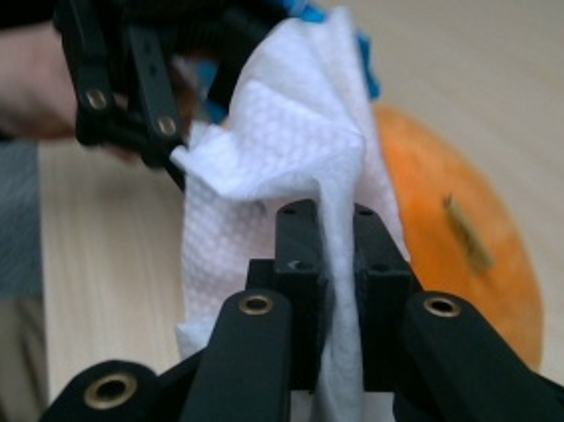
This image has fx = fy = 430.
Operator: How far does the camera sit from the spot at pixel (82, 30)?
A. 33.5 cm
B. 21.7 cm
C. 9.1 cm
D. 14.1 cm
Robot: D.
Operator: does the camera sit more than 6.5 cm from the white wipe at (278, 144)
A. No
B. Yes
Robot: B.
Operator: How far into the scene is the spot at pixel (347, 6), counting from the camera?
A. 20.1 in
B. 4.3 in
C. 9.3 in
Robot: A.
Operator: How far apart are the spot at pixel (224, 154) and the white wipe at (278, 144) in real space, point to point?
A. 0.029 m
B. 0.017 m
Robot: B.
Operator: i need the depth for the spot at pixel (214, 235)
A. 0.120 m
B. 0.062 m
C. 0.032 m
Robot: A.
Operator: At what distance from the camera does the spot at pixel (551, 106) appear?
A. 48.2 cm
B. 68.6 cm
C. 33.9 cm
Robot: C.
